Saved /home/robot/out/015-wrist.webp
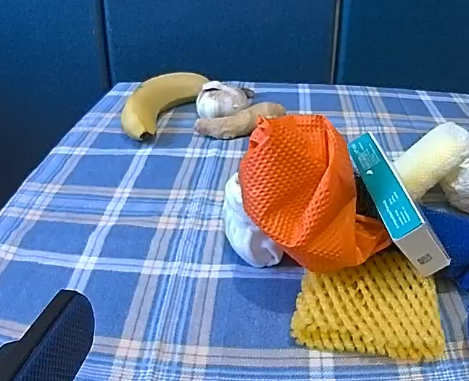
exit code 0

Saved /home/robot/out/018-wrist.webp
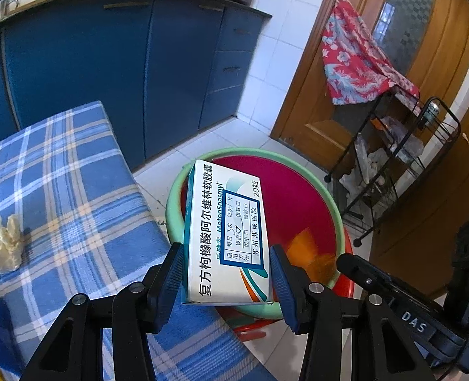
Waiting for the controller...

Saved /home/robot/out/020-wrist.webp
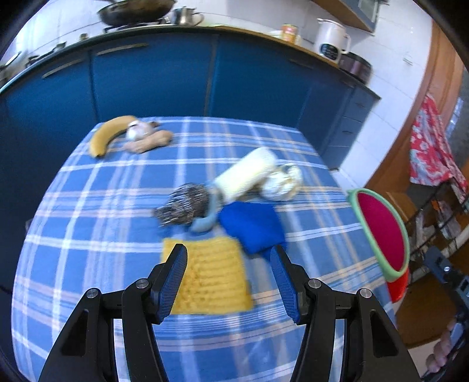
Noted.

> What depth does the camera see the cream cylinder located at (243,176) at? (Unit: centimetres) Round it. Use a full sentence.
From the viewpoint of this photo, the cream cylinder located at (243,176) is 22 centimeters away.
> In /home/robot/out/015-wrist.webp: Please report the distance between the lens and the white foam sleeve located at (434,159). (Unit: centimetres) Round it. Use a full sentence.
The white foam sleeve located at (434,159) sits 31 centimeters from the camera.
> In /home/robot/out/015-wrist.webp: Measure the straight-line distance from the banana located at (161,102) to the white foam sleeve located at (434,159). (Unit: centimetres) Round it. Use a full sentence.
Measured in 3D, the distance from the banana located at (161,102) to the white foam sleeve located at (434,159) is 29 centimeters.
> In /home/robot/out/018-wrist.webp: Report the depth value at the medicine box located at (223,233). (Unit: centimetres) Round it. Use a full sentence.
From the lens, the medicine box located at (223,233) is about 11 centimeters away.
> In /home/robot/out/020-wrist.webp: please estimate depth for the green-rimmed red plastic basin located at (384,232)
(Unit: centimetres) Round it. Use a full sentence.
The z-distance from the camera to the green-rimmed red plastic basin located at (384,232) is 38 centimeters.
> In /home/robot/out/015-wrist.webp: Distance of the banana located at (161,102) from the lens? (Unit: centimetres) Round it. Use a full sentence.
Looking through the camera, the banana located at (161,102) is about 48 centimeters away.
